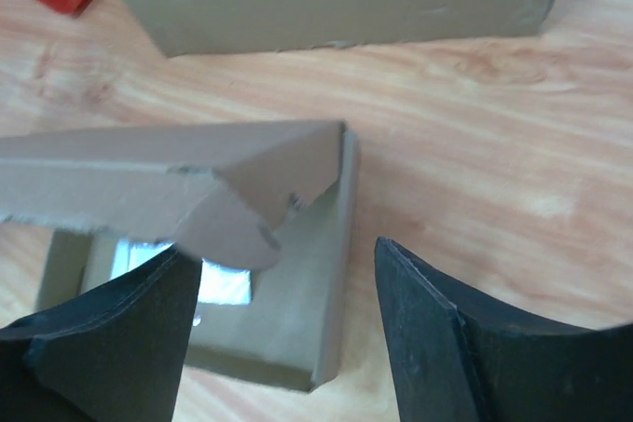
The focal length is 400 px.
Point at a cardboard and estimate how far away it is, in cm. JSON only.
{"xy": [199, 16], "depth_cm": 26.5}
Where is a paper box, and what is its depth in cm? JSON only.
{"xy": [237, 190], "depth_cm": 11.6}
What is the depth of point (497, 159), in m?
0.21
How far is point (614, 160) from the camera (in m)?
0.20
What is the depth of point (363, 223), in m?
0.23
